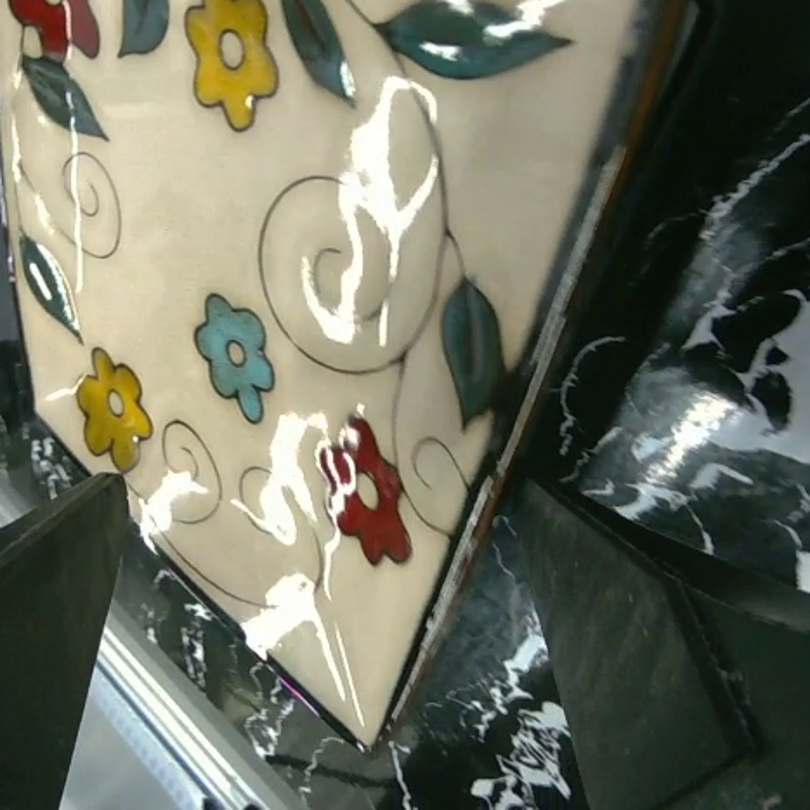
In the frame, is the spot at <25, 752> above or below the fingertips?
below
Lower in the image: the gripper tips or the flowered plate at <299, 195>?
the gripper tips
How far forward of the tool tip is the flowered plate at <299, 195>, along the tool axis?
63 millimeters
